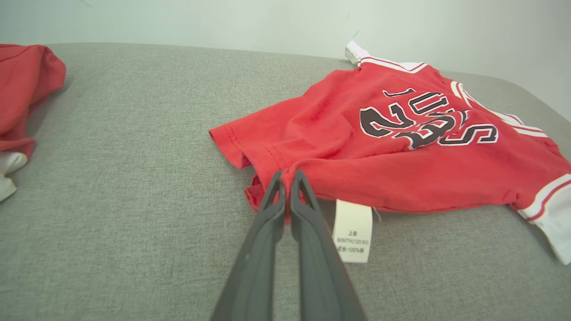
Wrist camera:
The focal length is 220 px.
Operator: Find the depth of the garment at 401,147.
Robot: approximately 18.1 cm
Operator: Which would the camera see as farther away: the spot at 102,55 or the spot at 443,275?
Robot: the spot at 102,55
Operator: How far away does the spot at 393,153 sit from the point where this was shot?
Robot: approximately 17.7 cm
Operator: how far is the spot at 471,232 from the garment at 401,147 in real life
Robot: approximately 9.1 cm
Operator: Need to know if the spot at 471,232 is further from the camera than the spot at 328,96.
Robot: no
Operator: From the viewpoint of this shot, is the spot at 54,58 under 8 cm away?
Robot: no
